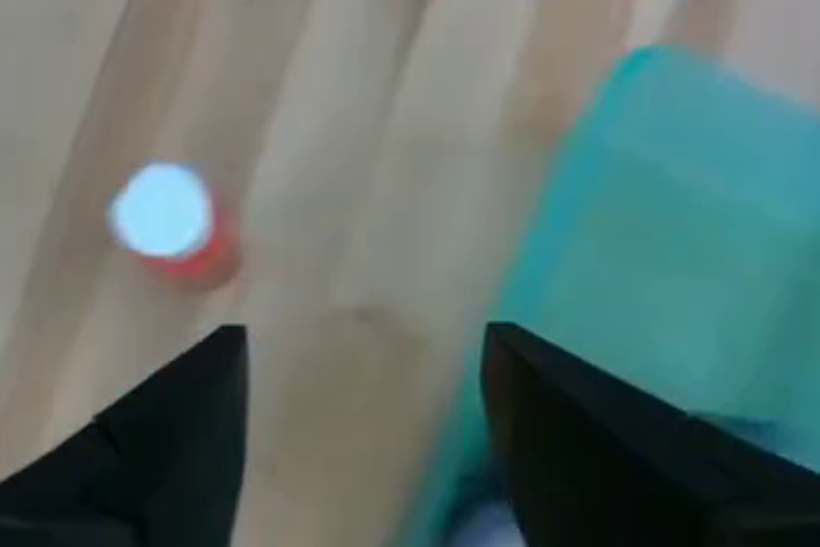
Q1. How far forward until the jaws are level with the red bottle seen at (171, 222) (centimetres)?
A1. 10.7 centimetres

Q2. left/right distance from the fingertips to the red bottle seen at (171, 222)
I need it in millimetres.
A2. 50 millimetres to the left

